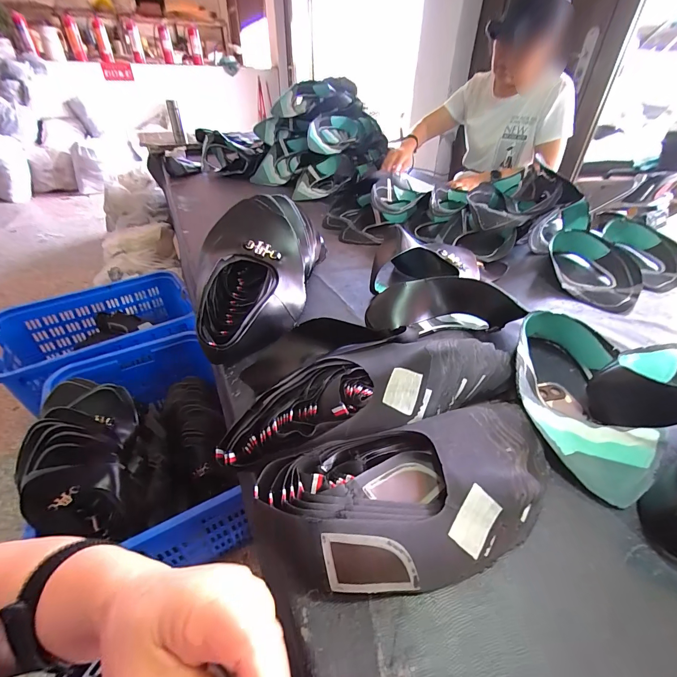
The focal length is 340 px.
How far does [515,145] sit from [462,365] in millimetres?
1207

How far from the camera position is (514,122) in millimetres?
1176

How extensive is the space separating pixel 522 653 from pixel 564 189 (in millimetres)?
932

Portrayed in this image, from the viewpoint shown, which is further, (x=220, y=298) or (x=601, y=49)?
(x=601, y=49)

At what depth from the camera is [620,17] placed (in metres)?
1.56

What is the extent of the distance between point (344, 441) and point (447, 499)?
103mm

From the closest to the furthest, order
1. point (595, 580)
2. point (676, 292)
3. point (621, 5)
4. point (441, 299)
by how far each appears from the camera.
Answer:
1. point (595, 580)
2. point (441, 299)
3. point (676, 292)
4. point (621, 5)

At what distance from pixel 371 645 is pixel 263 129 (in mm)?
1584

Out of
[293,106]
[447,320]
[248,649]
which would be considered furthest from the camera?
[293,106]

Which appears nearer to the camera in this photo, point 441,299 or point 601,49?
point 441,299

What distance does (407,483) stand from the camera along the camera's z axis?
1.010 ft

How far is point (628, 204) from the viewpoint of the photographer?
2.04 meters

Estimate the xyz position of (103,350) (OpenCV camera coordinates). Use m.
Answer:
(-0.764, 0.040, 1.109)

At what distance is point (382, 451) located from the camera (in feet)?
1.05

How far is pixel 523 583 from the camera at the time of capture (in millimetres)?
280

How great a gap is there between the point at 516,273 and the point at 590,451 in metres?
0.46

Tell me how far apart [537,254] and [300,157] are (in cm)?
96.8

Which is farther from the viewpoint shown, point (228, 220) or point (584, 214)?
point (584, 214)

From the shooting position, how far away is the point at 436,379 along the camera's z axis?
0.36 meters

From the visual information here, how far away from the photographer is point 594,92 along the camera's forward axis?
65.49 inches

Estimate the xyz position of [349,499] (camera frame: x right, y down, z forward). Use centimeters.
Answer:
(0.8, 12.8, 27.1)

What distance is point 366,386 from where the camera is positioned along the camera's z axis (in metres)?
0.35

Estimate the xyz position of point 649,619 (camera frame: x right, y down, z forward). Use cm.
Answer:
(24.1, 21.8, 26.4)
